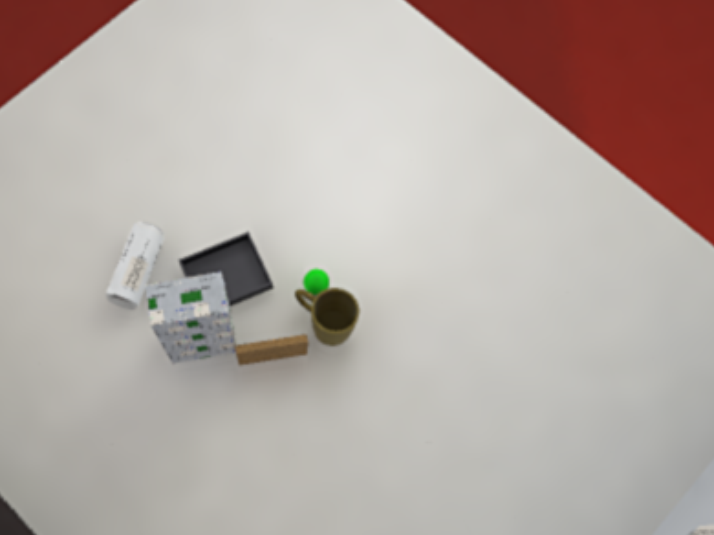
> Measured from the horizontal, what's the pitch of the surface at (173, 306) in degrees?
about 0°
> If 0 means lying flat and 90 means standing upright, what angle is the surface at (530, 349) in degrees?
about 0°
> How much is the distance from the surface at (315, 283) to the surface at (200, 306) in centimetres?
about 24.5 cm
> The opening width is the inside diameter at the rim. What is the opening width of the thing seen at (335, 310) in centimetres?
about 6.5 cm
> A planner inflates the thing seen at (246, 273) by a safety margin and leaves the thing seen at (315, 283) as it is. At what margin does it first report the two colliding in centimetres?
about 4.8 cm
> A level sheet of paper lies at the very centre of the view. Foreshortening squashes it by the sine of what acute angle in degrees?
about 68°
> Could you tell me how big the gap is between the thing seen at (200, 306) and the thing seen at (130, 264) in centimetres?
about 5.3 cm
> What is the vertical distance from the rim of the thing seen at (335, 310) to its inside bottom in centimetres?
about 8.4 cm
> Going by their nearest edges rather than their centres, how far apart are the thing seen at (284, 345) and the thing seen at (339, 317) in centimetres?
about 1.7 cm
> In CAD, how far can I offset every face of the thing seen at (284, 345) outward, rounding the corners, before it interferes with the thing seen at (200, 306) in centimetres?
about 0.9 cm
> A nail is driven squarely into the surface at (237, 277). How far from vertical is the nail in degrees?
about 0°
